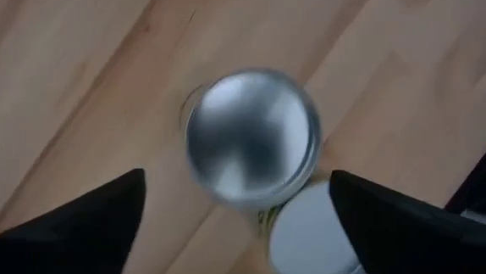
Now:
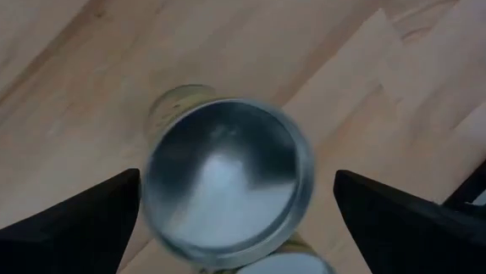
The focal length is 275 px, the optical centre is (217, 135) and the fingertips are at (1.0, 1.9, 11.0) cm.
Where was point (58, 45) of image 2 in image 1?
[117, 58]
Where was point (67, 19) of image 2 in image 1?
[122, 37]
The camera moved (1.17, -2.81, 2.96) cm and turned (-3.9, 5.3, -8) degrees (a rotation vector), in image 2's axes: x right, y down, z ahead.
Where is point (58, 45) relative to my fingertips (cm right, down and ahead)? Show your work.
Same point in image 1: (117, 58)
Lens distortion: small
Corrected for the turn = (117, 58) rotated by (3.9, -5.3, 8) degrees = (98, 18)
Shift in x = 98 - 58 = 40 px
Pixels from centre = 98 - 217 = -119 px
Depth = (focal length * move right - pixels from centre * move ahead) / shift = (275 * 1.17 - (-119) * 2.96) / 40 = (321.75 - (-352.24)) / 40 = 673.99 / 40 = 16.8 cm
Right of the camera = (x - centre x) * depth / focal length = (58 - 217) * 16.8 / 275 = -9.7 cm
Down from the camera = (y - centre y) * depth / focal length = (45 - 135) * 16.8 / 275 = -5.5 cm
Offset = (right, down, depth) - fingertips = (-9.7, -5.5, 16.8) - (1.0, 1.9, 11.0) = (-10.7, -7.4, 5.8) cm
Between the fingers? no
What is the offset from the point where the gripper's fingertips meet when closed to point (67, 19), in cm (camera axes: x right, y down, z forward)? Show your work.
Same point in image 1: (122, 37)
Lens distortion: small
Corrected for the turn = (122, 37) rotated by (3.9, -5.3, 8) degrees = (106, -4)
Shift in x = 106 - 67 = 39 px
Pixels from centre = 106 - 217 = -111 px
Depth = (focal length * move right - pixels from centre * move ahead) / shift = (275 * 1.17 - (-111) * 2.96) / 39 = (321.75 - (-328.56)) / 39 = 650.31 / 39 = 16.7 cm
Right of the camera ~ -9.2 cm
Down from the camera ~ -7.2 cm
Offset = (right, down, depth) - fingertips = (-9.2, -7.2, 16.7) - (1.0, 1.9, 11.0) = (-10.2, -9.1, 5.7) cm
Between the fingers? no
